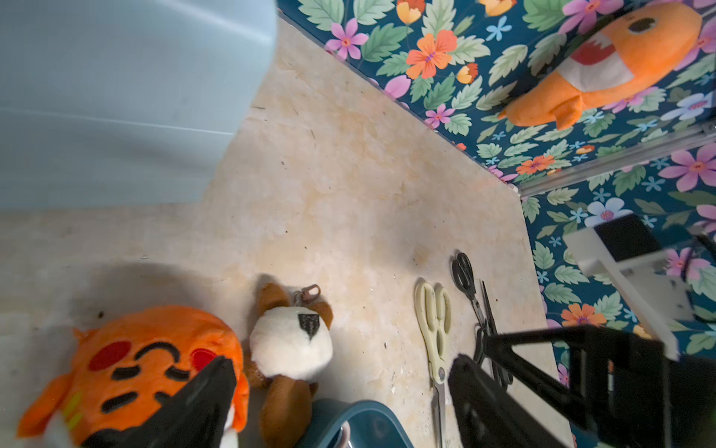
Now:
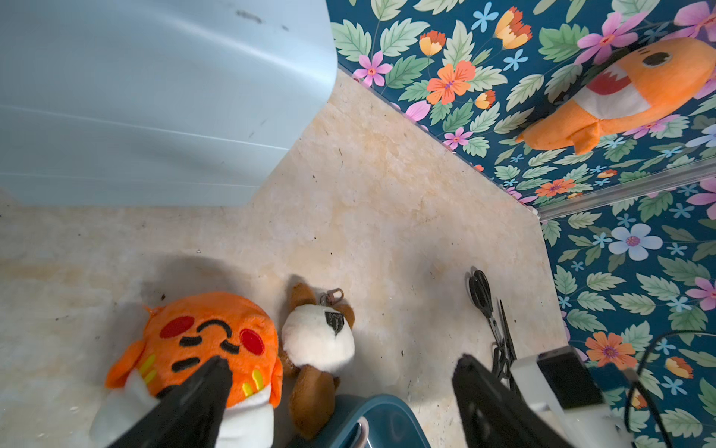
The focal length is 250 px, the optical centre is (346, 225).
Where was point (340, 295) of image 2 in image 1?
[317, 291]
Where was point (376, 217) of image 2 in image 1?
[354, 204]
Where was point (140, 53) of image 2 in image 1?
out of view
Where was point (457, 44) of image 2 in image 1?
[437, 10]
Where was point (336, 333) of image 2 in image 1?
[310, 337]
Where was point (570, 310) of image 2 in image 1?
[547, 284]
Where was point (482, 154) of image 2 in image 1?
[464, 132]
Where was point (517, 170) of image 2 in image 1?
[499, 148]
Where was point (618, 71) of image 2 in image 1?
[603, 40]
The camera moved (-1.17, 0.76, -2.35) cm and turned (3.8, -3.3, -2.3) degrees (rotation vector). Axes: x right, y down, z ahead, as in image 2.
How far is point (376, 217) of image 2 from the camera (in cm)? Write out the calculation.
Match in image 1: (354, 204)
Lens distortion: small
Corrected for the turn = (354, 204) rotated by (-3.8, 3.3, 2.3) degrees = (369, 221)
Disparity in x = 369 − 376 = -7 px, too small to triangulate
Depth ≈ 34.5 cm
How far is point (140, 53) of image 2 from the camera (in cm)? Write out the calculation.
Match in image 1: out of view, so can't triangulate
Depth ≈ 8.0 cm
